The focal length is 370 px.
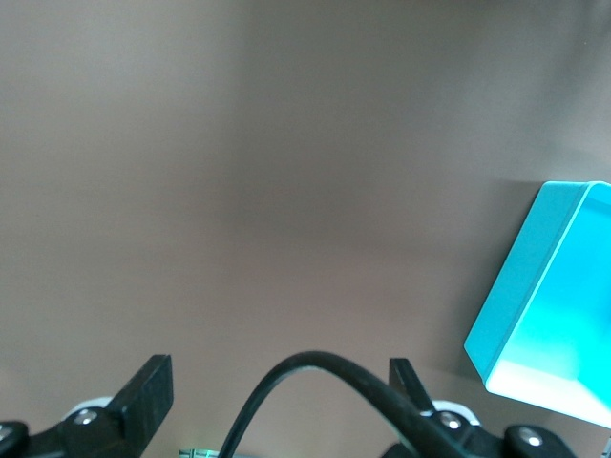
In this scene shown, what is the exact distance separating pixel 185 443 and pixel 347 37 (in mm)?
668

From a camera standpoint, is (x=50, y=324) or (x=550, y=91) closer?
(x=550, y=91)

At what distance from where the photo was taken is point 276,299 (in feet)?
1.815

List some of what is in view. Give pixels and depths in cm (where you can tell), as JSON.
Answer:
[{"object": "box", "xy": [520, 297], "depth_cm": 47.8}, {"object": "black cable", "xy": [317, 360]}]

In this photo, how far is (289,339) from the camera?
571 millimetres

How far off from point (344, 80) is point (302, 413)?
20.31 inches

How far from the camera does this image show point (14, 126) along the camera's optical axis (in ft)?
1.597

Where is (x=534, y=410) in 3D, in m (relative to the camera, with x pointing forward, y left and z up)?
(0.613, -0.379, -0.302)

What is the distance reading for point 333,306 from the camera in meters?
0.557

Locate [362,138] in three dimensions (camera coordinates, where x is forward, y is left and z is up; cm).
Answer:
(49.4, -7.3, 12.3)

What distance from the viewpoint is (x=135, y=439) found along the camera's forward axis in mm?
117

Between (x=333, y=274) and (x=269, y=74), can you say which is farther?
(x=333, y=274)

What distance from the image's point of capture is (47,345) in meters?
0.568

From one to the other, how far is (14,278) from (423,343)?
62.3cm

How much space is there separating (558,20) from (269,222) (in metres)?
0.453

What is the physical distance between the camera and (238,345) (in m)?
0.572

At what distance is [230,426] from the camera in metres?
0.607
